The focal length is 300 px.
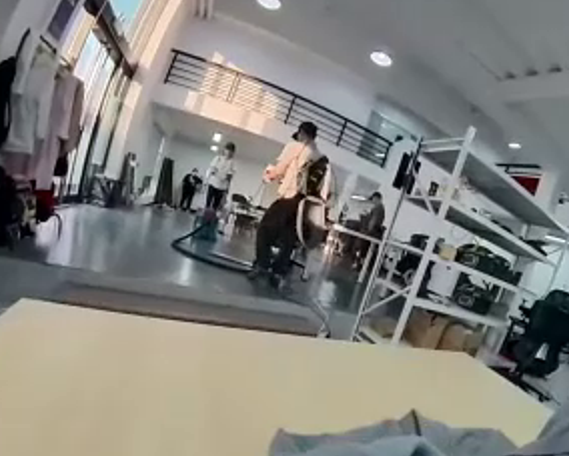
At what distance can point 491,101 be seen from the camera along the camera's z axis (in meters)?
2.61

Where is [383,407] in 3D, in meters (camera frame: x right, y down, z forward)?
(0.127, 0.244, 0.348)

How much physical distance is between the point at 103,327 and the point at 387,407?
436mm

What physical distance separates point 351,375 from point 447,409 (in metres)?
0.17

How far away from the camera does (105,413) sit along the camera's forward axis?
255 mm

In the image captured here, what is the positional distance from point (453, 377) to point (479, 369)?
0.16 metres

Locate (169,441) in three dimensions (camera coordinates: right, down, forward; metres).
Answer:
(-0.118, 0.181, 0.235)

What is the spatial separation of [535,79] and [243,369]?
3.14 meters

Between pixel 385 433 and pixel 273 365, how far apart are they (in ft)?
0.65

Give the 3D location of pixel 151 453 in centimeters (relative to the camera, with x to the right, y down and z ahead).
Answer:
(-12.9, 17.9, 21.6)

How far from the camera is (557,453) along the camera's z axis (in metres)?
0.17

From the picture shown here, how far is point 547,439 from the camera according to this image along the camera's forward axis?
0.626 ft

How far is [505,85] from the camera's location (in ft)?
7.86

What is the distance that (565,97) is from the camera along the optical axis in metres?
1.82

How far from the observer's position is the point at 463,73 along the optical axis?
2.63 m

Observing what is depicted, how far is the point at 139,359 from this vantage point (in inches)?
14.45

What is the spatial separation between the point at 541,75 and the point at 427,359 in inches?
111.85

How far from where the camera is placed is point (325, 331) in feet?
7.92
